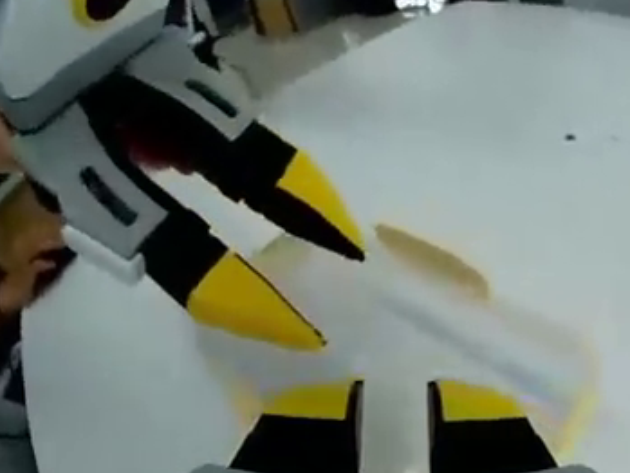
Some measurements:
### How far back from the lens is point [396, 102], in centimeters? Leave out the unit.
46.6

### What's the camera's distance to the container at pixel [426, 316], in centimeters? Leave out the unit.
23.1

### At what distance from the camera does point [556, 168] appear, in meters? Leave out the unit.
0.280

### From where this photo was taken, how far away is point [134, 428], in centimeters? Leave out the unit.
24.1

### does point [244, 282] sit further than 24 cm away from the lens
No

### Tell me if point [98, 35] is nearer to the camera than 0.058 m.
No

